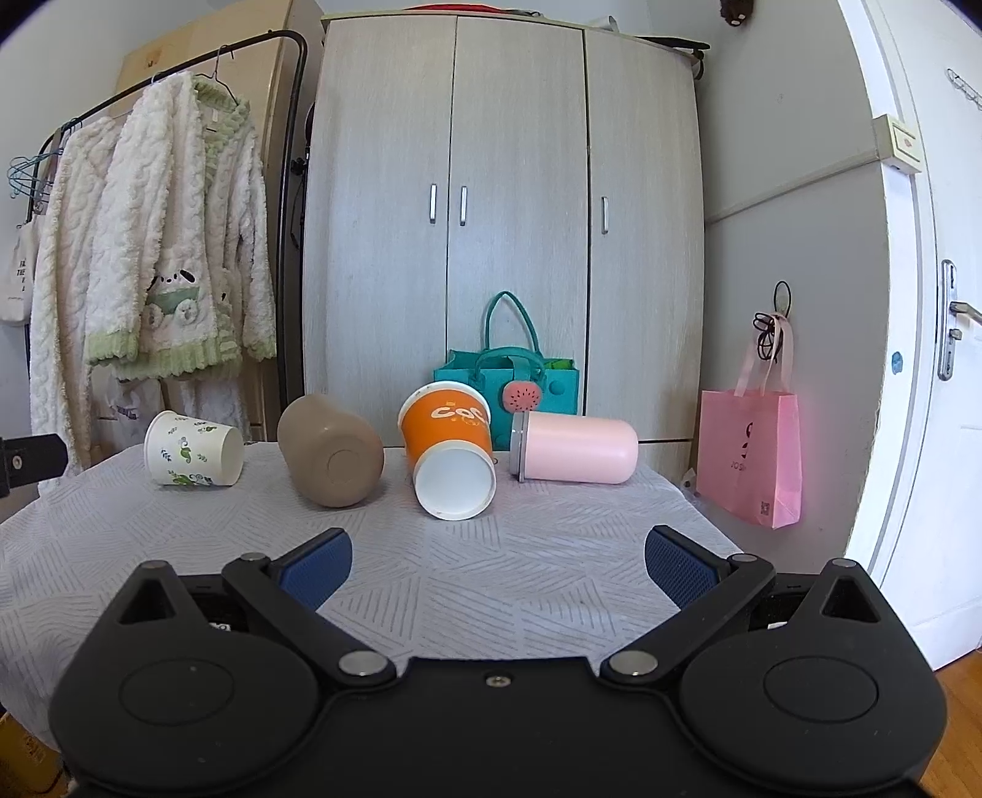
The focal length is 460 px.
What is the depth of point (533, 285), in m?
1.066
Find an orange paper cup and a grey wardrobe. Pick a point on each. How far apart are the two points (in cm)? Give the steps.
Orange paper cup: at (445, 419), depth ≈ 35.8 cm
Grey wardrobe: at (465, 175), depth ≈ 97.9 cm
Difference in the image plane ≈ 60.0 cm
Depth difference = 97.9 − 35.8 = 62.1 cm
Straight-line distance = √(difference in the image plane² + depth difference²) = √(60.0² + 62.1²) = 86.4 cm
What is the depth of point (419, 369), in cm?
107.3
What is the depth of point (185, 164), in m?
0.607
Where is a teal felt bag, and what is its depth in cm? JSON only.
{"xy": [489, 369], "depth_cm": 90.5}
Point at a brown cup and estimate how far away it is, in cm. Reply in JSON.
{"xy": [332, 450], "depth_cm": 31.7}
